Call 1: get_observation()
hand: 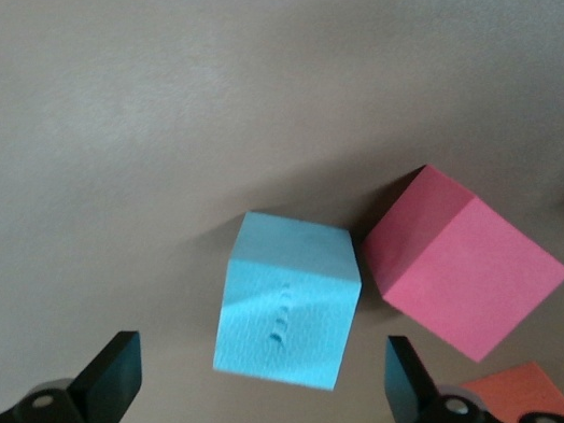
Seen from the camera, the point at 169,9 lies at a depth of 20.3 centimeters.
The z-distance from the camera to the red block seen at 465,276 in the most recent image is 18.2 centimeters.
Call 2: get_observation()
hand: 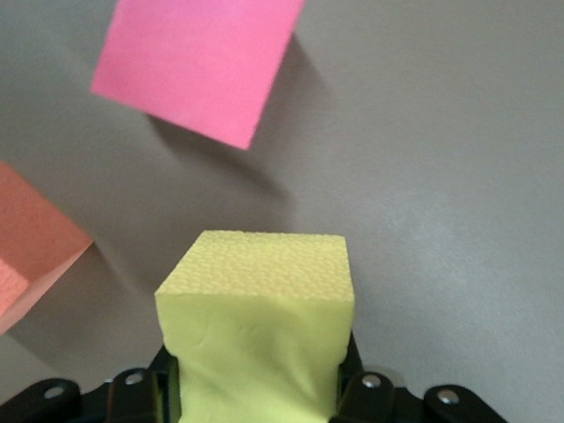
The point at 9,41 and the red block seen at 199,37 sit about 11.4 centimeters from each other.
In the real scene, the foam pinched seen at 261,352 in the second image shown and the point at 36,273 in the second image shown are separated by 9.8 centimeters, point to point.
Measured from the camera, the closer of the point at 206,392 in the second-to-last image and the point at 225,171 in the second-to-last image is the point at 225,171 in the second-to-last image.
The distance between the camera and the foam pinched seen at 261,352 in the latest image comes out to 12.7 centimeters.
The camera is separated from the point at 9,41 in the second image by 19.5 centimeters.
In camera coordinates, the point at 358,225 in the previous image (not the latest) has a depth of 23.9 centimeters.
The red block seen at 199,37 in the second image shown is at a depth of 14.4 centimeters.
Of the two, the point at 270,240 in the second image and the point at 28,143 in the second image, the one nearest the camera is the point at 270,240 in the second image.
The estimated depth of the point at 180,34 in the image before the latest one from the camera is 20.7 centimeters.
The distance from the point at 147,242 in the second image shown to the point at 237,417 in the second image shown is 11.3 centimeters.
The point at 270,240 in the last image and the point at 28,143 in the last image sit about 13.4 centimeters from each other.
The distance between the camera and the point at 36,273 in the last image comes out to 16.3 centimeters.
